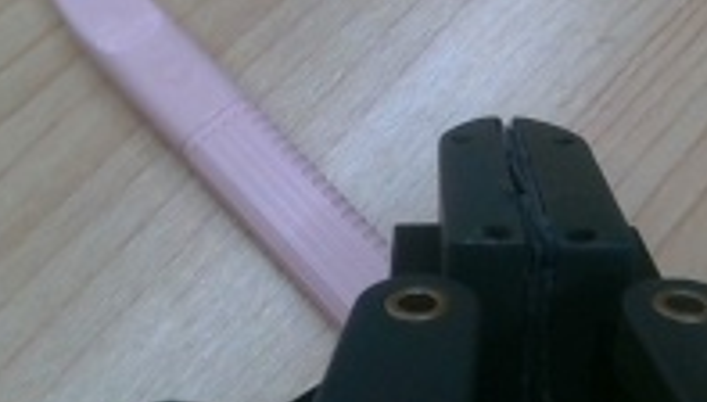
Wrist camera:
What is the distance between the camera and the spot at pixel (303, 123)? Answer in cm. A rough figure will do. Answer: Looks like 12 cm.
In the actual world, the spot at pixel (303, 123) is how far from the spot at pixel (95, 163)? Answer in cm. A rough figure will do. Answer: Estimated: 3 cm.
Estimate, in the real 3D scene, the distance from the spot at pixel (672, 34) to the spot at pixel (357, 30). Answer in cm. A rough figure will do. Answer: About 5 cm, straight-line.
Find the depth of the spot at pixel (95, 163). Answer in cm. A rough figure will do. Answer: It's 12 cm away.
